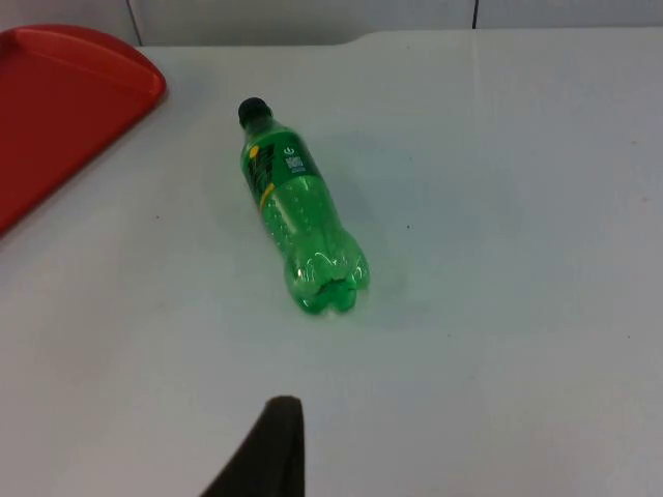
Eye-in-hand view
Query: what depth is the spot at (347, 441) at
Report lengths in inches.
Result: 16.0 in
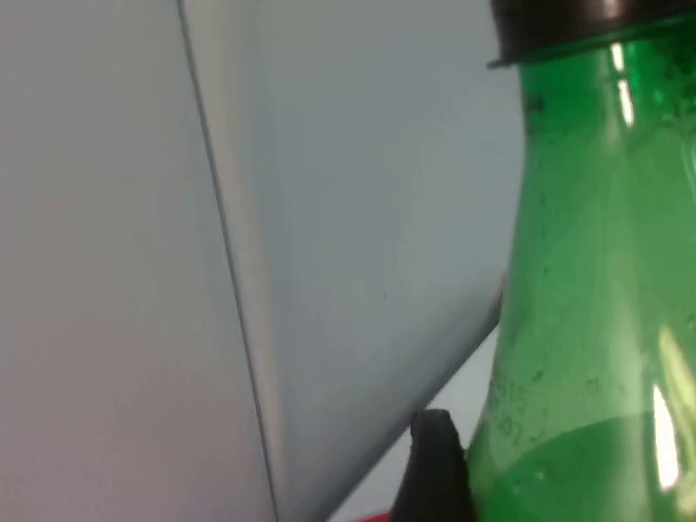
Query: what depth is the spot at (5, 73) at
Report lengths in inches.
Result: 6.8 in
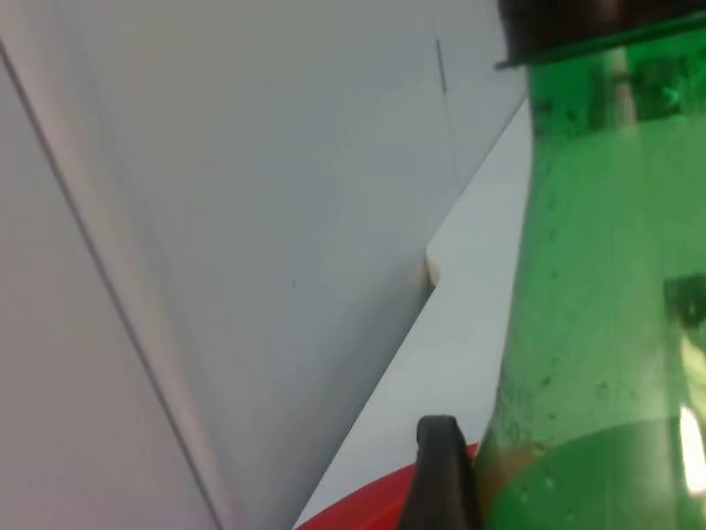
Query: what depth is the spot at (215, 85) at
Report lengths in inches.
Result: 12.2 in
